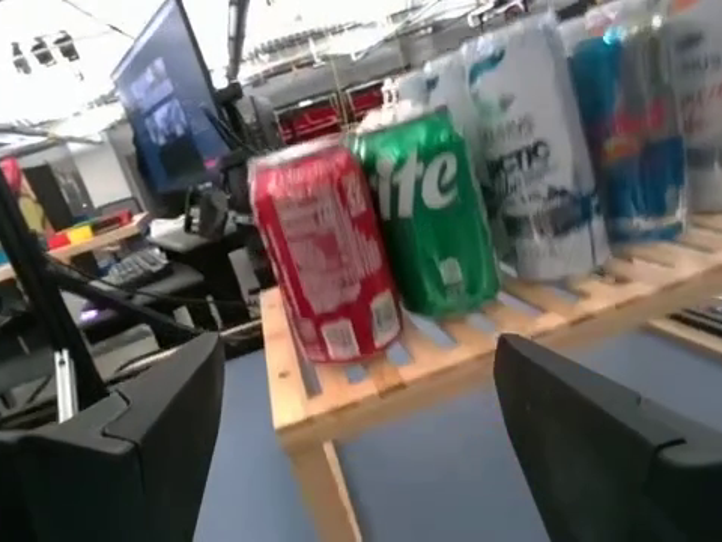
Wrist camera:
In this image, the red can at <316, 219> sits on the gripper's left.
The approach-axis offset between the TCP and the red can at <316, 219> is 15 centimetres.
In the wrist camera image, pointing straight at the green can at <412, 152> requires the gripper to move up.
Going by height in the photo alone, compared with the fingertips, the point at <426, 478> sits lower.
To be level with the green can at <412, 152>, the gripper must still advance 17 centimetres.
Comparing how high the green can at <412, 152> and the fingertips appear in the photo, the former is higher.
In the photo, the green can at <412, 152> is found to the right of the gripper.
